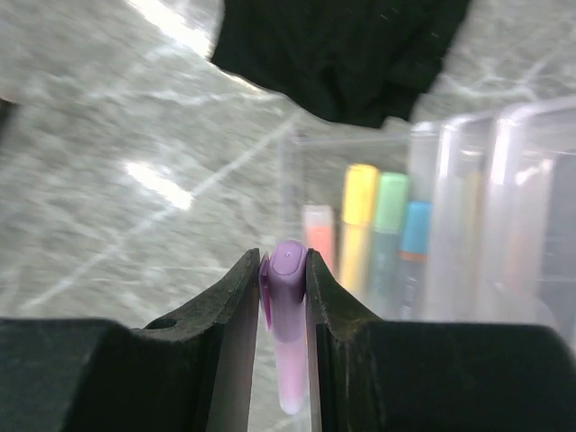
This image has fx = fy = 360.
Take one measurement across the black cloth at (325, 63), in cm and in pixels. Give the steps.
True size ≈ 17.0 cm
Endpoints: (213, 63), (442, 63)
Size in pixels = 442 - 213 = 229 px
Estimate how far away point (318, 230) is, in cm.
28.0
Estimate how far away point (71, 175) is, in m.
0.302
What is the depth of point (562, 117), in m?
0.136
